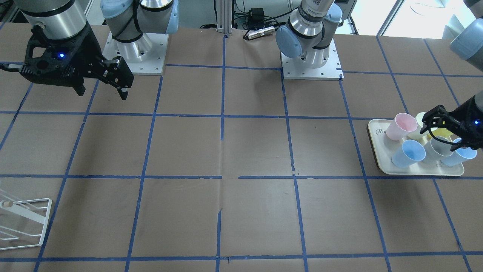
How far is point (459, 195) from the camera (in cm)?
86.1
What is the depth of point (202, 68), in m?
1.09
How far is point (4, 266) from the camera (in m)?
0.69
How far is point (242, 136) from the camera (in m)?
0.93
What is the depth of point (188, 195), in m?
0.82
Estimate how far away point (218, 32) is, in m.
1.18
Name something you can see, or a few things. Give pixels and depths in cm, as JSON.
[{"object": "black power adapter", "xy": [256, 14], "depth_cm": 226.8}, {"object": "silver metal cylinder", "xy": [251, 35], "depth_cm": 116.7}, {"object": "white wire rack", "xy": [38, 210], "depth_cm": 76.8}, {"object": "aluminium frame post", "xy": [224, 25], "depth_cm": 115.8}]
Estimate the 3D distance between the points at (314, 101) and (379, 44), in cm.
48.9
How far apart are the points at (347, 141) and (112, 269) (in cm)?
83.6
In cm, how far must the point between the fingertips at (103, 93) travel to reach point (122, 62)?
11.5
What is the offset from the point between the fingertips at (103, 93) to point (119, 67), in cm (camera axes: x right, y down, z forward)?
7.3, -3.3, -8.6
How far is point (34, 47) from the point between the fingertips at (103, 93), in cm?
17.2
